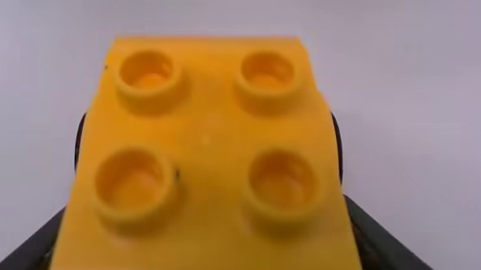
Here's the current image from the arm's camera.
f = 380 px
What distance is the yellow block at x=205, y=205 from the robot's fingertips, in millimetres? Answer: 38 mm
